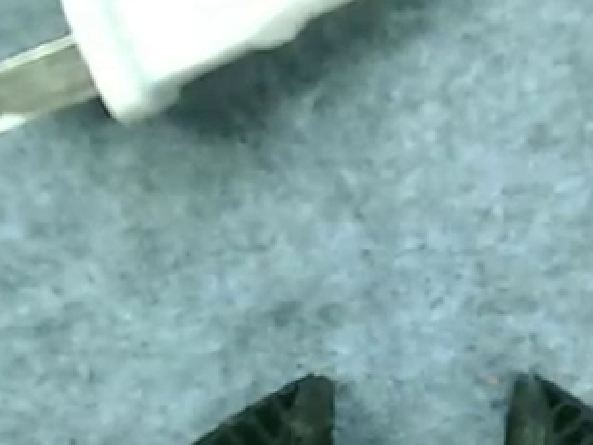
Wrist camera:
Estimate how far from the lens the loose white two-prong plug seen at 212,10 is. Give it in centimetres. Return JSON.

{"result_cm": 9.1}

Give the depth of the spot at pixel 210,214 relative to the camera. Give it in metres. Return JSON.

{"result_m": 0.116}

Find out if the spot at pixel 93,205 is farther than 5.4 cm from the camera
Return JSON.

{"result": true}

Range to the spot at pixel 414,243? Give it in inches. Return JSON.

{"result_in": 4.5}

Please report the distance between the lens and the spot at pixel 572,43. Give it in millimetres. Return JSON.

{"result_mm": 104}

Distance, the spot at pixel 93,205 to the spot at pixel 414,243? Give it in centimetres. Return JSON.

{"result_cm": 4.2}

